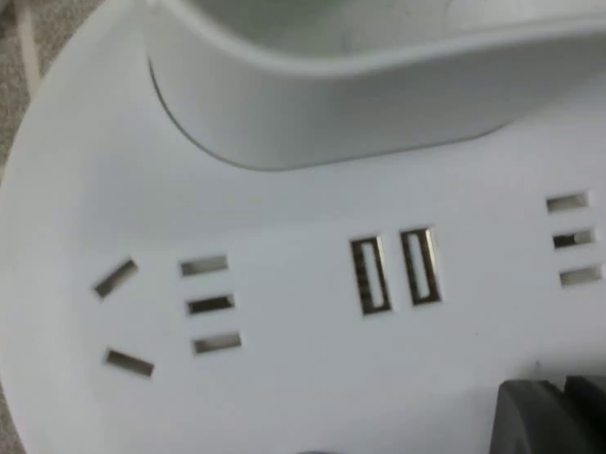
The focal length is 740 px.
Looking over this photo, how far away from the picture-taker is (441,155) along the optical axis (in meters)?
0.124

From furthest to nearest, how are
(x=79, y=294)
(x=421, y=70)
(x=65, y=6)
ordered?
(x=65, y=6), (x=79, y=294), (x=421, y=70)

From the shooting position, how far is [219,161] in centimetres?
11.9

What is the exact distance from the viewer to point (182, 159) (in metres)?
0.118

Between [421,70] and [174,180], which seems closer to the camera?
[421,70]

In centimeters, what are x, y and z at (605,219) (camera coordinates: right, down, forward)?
(5.1, -0.1, 12.6)

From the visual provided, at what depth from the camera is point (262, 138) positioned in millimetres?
99

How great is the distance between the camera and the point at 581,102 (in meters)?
0.127

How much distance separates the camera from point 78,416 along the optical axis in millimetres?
115

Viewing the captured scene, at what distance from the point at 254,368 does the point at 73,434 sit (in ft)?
0.100

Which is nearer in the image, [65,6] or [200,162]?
[200,162]

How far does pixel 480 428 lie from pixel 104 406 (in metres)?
0.061

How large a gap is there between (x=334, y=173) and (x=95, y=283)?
0.042 m

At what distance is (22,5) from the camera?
0.141 metres

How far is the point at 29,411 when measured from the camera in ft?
0.381

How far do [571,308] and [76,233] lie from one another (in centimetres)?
8.2

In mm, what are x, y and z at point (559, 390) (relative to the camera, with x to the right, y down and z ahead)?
(38, 24, 111)

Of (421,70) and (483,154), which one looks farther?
(483,154)

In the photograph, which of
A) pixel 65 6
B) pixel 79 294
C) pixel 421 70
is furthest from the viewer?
pixel 65 6

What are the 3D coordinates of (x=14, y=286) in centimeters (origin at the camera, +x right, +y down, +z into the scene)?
(-4.6, 0.9, 11.6)

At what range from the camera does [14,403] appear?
0.116 m

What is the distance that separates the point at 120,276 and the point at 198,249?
1.3 centimetres
